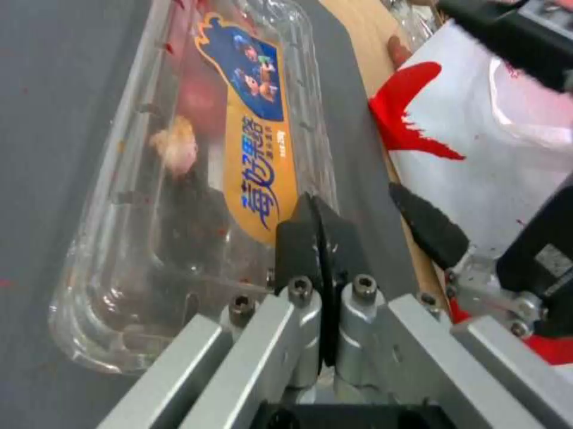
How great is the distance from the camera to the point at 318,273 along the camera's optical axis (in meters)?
0.10

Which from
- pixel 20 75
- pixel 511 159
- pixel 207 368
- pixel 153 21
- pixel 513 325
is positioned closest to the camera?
pixel 207 368

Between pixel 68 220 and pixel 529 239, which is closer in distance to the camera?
pixel 68 220

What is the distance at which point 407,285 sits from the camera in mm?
251

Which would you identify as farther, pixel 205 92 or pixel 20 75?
pixel 205 92

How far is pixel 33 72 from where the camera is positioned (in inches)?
4.98

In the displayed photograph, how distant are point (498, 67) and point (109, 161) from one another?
25.2 cm

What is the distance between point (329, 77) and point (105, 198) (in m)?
0.25

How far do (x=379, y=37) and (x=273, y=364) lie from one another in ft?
1.80

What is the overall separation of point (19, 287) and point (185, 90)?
10.8cm

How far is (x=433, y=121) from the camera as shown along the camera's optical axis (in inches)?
11.05

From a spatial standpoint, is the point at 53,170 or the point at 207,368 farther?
the point at 53,170

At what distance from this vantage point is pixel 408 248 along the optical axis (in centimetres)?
27.8

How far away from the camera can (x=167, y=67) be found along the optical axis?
6.55 inches

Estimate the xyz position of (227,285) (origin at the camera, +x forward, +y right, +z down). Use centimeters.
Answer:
(15.1, -3.0, 2.7)

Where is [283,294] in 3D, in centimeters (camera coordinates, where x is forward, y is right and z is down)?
(9.7, -0.1, 1.9)

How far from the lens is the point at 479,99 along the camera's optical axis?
24.2cm

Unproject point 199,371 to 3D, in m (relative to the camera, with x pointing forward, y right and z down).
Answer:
(0.073, -0.022, 0.029)

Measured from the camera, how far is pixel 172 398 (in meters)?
0.07

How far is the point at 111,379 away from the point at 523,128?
0.805 ft

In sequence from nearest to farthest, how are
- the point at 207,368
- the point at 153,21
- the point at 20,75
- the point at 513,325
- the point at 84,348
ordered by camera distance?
the point at 207,368 → the point at 84,348 → the point at 20,75 → the point at 513,325 → the point at 153,21

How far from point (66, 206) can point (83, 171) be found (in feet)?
0.05

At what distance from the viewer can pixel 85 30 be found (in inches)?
5.91
